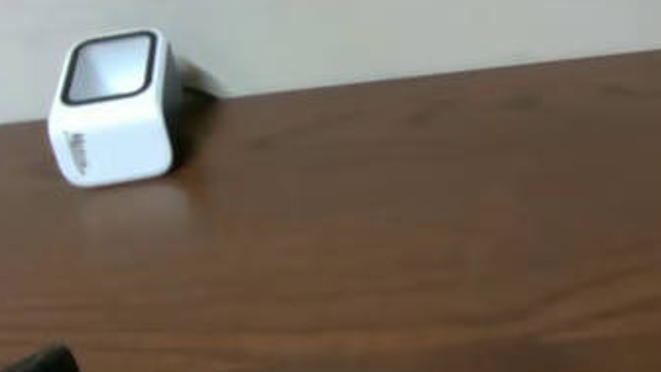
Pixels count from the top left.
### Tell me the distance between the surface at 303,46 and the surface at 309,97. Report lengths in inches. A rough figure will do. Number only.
2

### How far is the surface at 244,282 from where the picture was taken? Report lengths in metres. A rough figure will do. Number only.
0.38

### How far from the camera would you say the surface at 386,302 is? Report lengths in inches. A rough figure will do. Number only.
14

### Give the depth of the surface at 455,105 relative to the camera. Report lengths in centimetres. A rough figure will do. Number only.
53

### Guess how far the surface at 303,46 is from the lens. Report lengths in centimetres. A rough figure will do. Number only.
59

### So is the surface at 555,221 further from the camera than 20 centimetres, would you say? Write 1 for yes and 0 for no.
1

